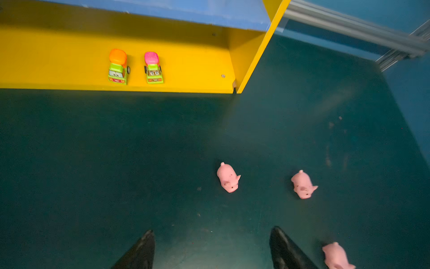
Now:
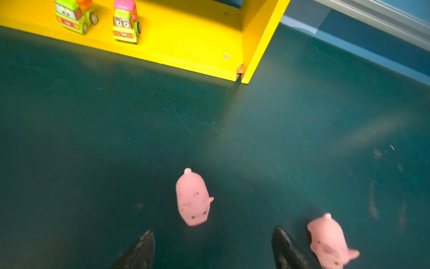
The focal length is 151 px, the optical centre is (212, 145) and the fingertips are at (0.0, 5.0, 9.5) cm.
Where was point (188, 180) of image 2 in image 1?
[225, 168]
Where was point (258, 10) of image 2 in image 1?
[248, 40]
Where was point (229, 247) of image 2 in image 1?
[251, 199]
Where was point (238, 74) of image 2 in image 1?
[234, 88]
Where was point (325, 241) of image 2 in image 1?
[301, 185]
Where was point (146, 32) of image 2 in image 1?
[165, 70]
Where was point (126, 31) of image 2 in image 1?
[157, 77]
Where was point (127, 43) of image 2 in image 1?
[157, 84]
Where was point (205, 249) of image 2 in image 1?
[239, 202]
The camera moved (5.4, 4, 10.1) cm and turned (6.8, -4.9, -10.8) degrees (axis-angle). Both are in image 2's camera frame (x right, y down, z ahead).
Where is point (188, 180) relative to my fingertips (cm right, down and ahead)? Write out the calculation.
Same point in image 1: (225, 168)
Lens distortion: small
With the camera's turn undone = (225, 168) rotated by (-6.8, 4.9, 10.8) degrees = (232, 190)
Disparity in x = 232 - 188 = 44 px
Pixels from centre = 232 - 212 = 20 px
Depth = (focal length * move right - pixels from centre * move ahead) / disparity = (151 * 5.4 - 20 * 10.1) / 44 = (815.4 - 202) / 44 = 613.4 / 44 = 13.9 cm
Right of the camera: about -2.2 cm
Down from the camera: about 3.0 cm
From the fingertips = (right, down, depth) - fingertips = (-2.2, 3.0, 13.9) - (0.0, 5.0, 9.5) = (-2.2, -2.0, 4.4) cm
Is that point where the fingertips would close? no
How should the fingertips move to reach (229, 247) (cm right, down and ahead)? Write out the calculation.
Same point in image 1: (251, 199)
Lens distortion: small
With the camera's turn undone = (251, 199) rotated by (-6.8, 4.9, 10.8) degrees = (254, 230)
Disparity in x = 254 - 229 = 25 px
Pixels from centre = 254 - 212 = 42 px
Depth = (focal length * move right - pixels from centre * move ahead) / disparity = (151 * 5.4 - 42 * 10.1) / 25 = (815.4 - 424.2) / 25 = 391.2 / 25 = 15.6 cm
Right of the camera: about 1.8 cm
Down from the camera: about 9.8 cm
From the fingertips = (right, down, depth) - fingertips = (1.8, 9.8, 15.6) - (0.0, 5.0, 9.5) = (1.8, 4.8, 6.1) cm
Is that point where the fingertips would close? no
